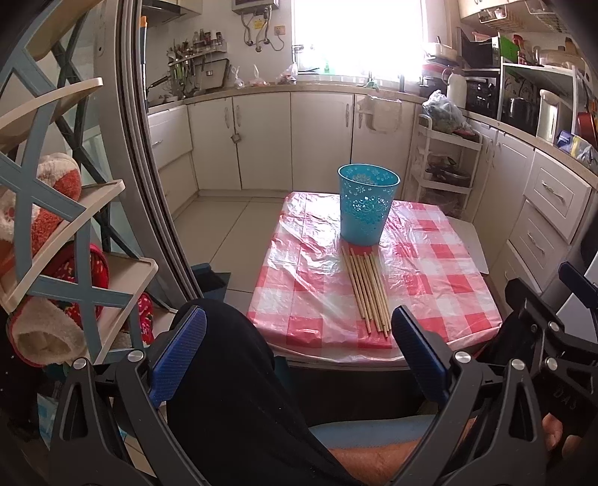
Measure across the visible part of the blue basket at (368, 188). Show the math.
Physical size ~ 10.9 cm
Opposite edges: (340, 204), (391, 204)
Size in pixels = 391 - 340 = 51 px
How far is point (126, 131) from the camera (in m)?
0.302
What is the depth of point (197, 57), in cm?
130.6
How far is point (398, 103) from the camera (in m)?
0.955
